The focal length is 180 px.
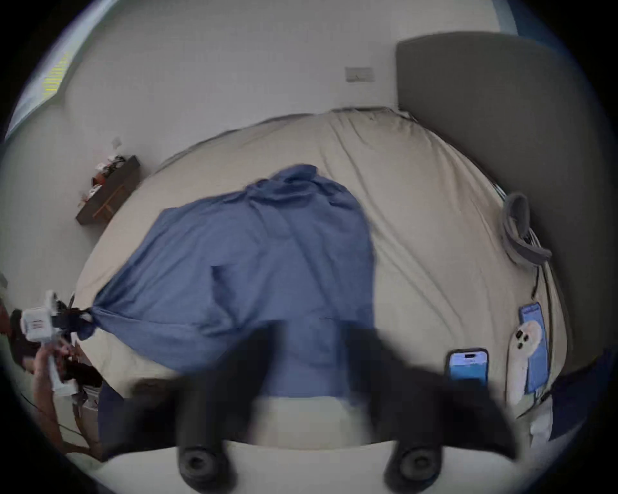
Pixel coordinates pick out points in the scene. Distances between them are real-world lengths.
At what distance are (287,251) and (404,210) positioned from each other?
0.251 m

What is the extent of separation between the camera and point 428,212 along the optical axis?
1.077ft

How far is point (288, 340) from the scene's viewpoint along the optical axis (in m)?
0.221

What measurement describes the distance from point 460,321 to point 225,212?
54.1cm

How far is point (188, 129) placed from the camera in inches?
40.25

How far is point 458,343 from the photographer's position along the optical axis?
0.586ft

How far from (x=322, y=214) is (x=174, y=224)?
447mm

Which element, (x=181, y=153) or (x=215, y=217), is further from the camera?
(x=181, y=153)

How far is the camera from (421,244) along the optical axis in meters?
0.284

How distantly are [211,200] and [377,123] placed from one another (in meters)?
0.817

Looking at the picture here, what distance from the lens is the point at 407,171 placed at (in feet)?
1.403

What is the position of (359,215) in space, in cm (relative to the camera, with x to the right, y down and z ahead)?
(9.8, -6.1, 34.5)

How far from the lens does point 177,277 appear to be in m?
0.331

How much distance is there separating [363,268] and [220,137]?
1353 mm

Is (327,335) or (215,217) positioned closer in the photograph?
(327,335)

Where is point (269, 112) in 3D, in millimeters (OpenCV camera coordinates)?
(-265, -923, 1010)

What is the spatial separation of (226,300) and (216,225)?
21.5 centimetres

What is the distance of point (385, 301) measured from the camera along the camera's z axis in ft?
0.791

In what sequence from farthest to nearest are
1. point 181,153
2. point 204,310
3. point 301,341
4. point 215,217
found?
point 181,153 → point 215,217 → point 204,310 → point 301,341

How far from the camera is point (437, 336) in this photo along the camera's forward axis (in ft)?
0.632

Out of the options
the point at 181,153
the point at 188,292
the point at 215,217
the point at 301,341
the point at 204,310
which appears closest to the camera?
the point at 301,341

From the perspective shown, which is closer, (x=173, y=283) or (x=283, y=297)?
(x=283, y=297)

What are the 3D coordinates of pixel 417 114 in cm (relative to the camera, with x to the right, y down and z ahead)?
(58.1, -71.1, 69.6)
